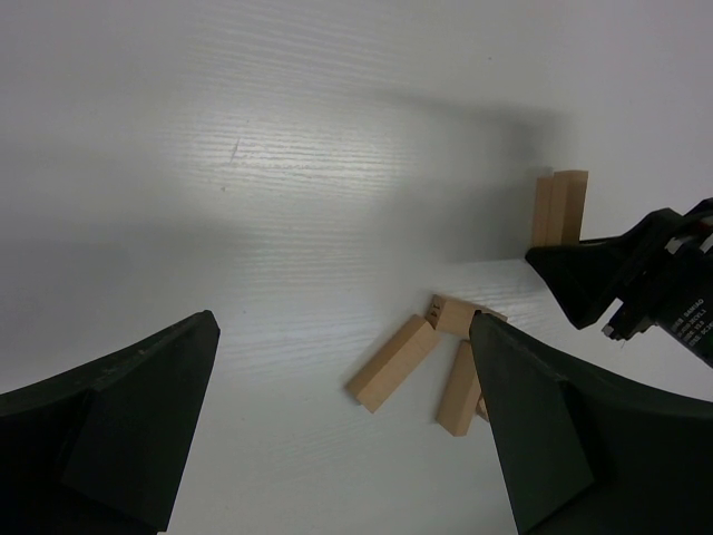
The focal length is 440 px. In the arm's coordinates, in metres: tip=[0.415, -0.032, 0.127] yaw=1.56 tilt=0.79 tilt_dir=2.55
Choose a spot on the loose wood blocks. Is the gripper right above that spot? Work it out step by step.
Loose wood blocks: at (392, 362)
Going straight down, the gripper lands at: (245, 259)
Offset right in the picture ≈ 0.097 m
Offset up in the picture ≈ -0.085 m
Picture right, in the arm's axes = (cos(yaw), sin(yaw)) = (cos(1.56), sin(1.56)) = (0.011, 1.000)
Picture up, in the arm's axes = (-sin(yaw), cos(yaw)) = (-1.000, 0.011)
Move = offset right × picture right + offset up × picture up = 0.097 × (0.011, 1.000) + (-0.085) × (-1.000, 0.011) = (0.086, 0.096) m
New position = tip + move = (0.415, -0.032) + (0.086, 0.096) = (0.501, 0.064) m
Length of the move = √(0.086² + 0.096²) = 0.129 m
Lined up (within 0.02 m)? 0.129 ≥ 0.02, so no
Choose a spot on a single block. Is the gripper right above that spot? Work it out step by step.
Single block: at (557, 206)
Going straight down, the gripper lands at: (245, 259)
Offset right in the picture ≈ 0.243 m
Offset up in the picture ≈ 0.019 m
Picture right, in the arm's axes = (cos(yaw), sin(yaw)) = (cos(1.56), sin(1.56)) = (0.011, 1.000)
Picture up, in the arm's axes = (-sin(yaw), cos(yaw)) = (-1.000, 0.011)
Move = offset right × picture right + offset up × picture up = 0.243 × (0.011, 1.000) + 0.019 × (-1.000, 0.011) = (-0.016, 0.243) m
New position = tip + move = (0.415, -0.032) + (-0.016, 0.243) = (0.399, 0.211) m
Length of the move = √((-0.016)² + 0.243²) = 0.244 m
Lined up (within 0.02 m)? 0.244 ≥ 0.02, so no
